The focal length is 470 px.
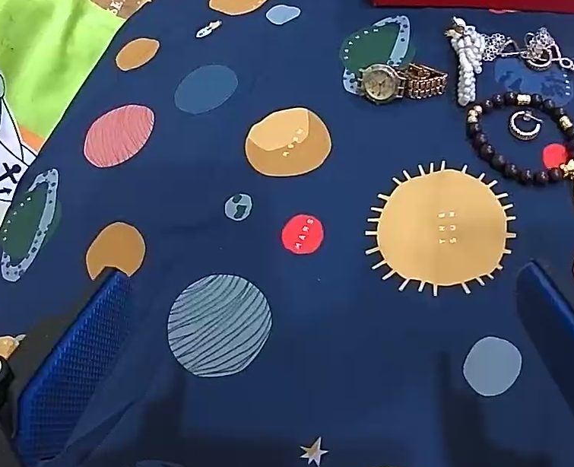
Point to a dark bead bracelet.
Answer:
(523, 143)

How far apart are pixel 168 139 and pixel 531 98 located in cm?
21.1

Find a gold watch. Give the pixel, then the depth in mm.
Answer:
(397, 82), 241 mm

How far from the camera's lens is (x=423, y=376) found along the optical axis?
17.8cm

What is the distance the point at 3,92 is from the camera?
31.2cm

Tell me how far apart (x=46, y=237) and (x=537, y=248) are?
254mm

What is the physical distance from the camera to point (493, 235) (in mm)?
201

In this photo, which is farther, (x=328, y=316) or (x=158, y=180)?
(x=158, y=180)

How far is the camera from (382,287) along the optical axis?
7.88 inches

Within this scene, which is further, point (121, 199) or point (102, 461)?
point (121, 199)

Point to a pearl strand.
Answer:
[466, 65]

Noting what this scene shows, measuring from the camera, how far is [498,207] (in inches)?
8.12

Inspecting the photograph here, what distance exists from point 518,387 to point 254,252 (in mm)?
132

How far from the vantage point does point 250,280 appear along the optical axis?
0.697 feet

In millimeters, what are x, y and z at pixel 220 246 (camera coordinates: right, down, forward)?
(-32, 7, 224)

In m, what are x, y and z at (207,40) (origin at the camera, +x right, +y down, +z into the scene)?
(-0.057, -0.133, 0.305)

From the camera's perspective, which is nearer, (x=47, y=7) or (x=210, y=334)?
(x=210, y=334)

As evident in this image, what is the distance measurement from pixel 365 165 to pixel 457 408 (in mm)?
126

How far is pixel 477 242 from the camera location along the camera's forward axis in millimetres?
202

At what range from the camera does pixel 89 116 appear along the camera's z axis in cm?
28.5
